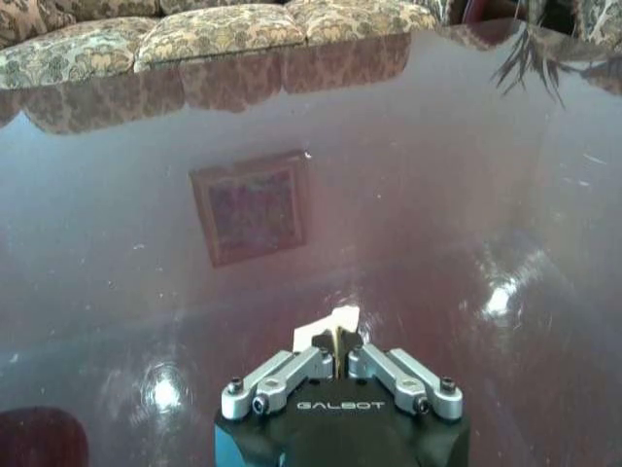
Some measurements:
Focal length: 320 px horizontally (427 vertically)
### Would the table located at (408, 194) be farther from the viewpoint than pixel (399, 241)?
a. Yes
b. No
a.

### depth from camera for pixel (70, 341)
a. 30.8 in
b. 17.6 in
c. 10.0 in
c.

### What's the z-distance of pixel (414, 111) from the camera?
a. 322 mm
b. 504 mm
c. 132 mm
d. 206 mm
b.

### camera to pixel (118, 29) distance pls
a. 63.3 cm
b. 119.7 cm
b.

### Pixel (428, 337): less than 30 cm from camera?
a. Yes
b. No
a.

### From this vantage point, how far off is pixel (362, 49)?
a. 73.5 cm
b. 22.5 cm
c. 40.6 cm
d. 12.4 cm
a.

